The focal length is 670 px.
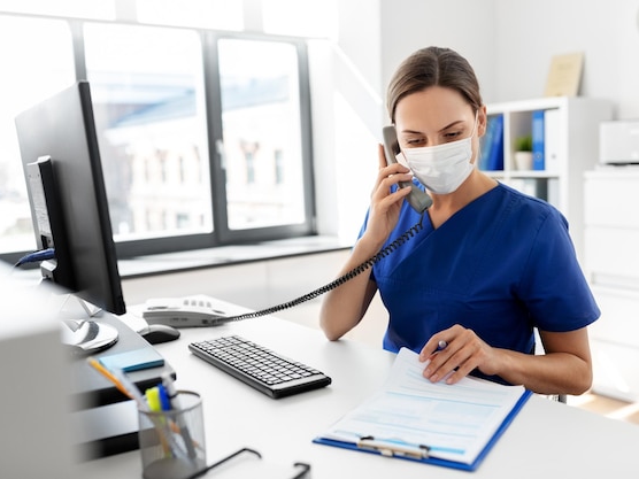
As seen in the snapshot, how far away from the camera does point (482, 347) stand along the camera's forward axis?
3.76 feet

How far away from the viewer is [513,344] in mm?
1413

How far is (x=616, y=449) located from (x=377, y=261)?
71 centimetres

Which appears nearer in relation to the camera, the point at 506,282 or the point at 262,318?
the point at 506,282

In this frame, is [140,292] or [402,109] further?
[140,292]

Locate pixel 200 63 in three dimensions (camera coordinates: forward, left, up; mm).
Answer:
(3266, 577, 854)

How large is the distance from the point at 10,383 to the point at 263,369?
84 centimetres

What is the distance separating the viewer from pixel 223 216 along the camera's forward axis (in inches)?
133

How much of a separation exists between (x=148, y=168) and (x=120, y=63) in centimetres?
49

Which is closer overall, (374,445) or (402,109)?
(374,445)

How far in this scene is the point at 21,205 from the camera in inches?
111

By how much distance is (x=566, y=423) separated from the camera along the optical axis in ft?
3.26

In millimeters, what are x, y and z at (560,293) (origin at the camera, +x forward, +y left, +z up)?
(1300, -465, -104)

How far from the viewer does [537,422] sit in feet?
3.28

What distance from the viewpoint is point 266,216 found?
11.9ft

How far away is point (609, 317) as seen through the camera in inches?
122

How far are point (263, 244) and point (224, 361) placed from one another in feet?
7.07

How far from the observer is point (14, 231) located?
2.85 m

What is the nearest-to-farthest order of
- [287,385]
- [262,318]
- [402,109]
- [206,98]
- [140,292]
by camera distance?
1. [287,385]
2. [402,109]
3. [262,318]
4. [140,292]
5. [206,98]

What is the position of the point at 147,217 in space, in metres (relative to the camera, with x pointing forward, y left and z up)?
(3.21, 0.82, 0.10)

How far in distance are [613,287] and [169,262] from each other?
2014 millimetres

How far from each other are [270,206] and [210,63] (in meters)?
0.81

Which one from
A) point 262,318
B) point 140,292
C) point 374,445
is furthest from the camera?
point 140,292
